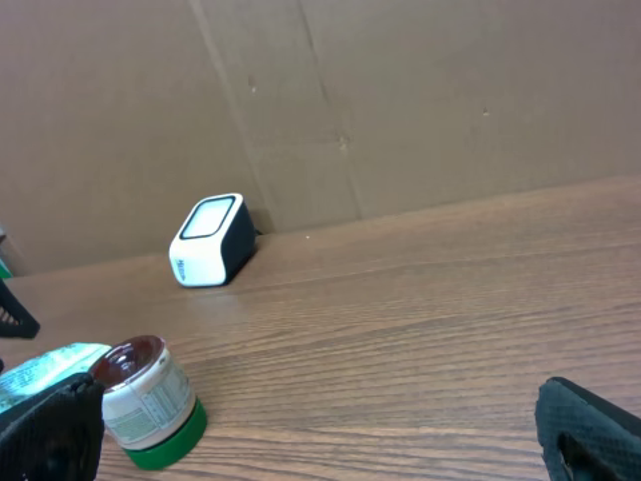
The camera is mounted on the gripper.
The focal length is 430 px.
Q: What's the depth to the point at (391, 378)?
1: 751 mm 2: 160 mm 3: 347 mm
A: 3
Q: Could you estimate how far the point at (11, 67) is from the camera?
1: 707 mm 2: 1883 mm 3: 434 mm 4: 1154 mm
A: 1
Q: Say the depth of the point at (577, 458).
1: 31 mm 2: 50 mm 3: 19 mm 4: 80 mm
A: 4
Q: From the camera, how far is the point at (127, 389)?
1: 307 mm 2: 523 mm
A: 1
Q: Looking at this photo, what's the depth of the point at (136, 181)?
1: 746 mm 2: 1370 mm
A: 1
